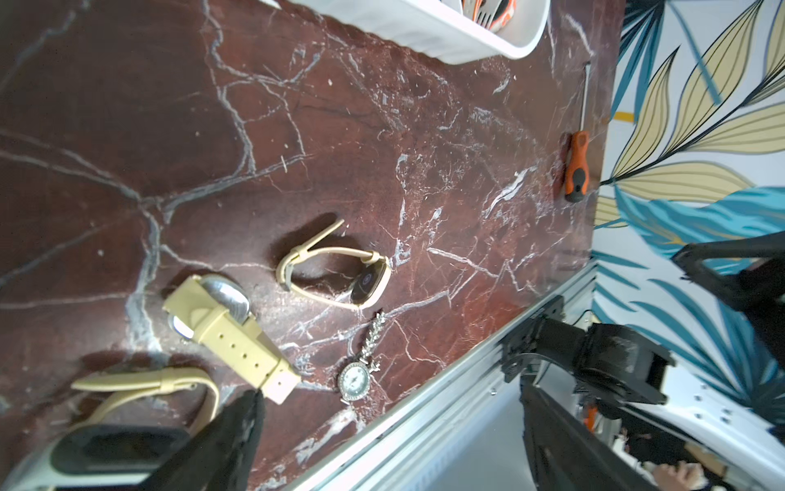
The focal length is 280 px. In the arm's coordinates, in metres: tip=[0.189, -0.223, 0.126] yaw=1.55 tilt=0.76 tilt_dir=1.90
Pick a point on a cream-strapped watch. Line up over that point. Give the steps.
Cream-strapped watch: at (211, 316)
Spot straight below the gripper: (276, 297)
Offset right in the picture ≈ -0.038 m
Offset up in the picture ≈ 0.010 m, ignoring height (the point only appears below the landing spot because of the viewpoint)
Picture right, in the arm's axes = (cos(yaw), sin(yaw)) = (cos(1.55), sin(1.55)) = (0.021, 1.000)
Picture up, in the arm's axes = (-sin(yaw), cos(yaw)) = (-1.000, 0.021)
Move = offset right × picture right + offset up × picture up = -0.038 × (0.021, 1.000) + 0.010 × (-1.000, 0.021) = (-0.011, -0.038) m
New position = tip + move = (0.189, -0.223) + (-0.011, -0.038) = (0.178, -0.261) m
Distance to move = √((-0.011)² + (-0.038)²) = 0.040 m
Lined up before moving (within 0.02 m)? 0.040 ≥ 0.02, so no
